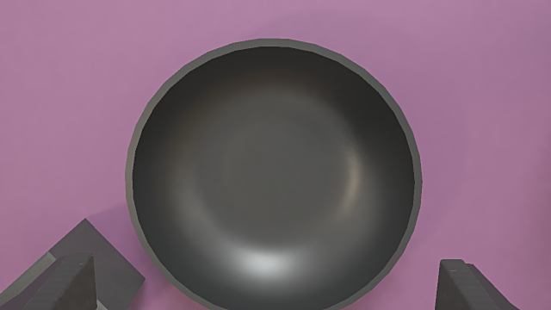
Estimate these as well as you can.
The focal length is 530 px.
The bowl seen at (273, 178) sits 9 inches from the camera.
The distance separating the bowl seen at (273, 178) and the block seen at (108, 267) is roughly 3 inches.
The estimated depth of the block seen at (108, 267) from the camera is 9 inches.
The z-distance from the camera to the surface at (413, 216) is 8 inches.
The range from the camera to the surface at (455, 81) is 9 inches.
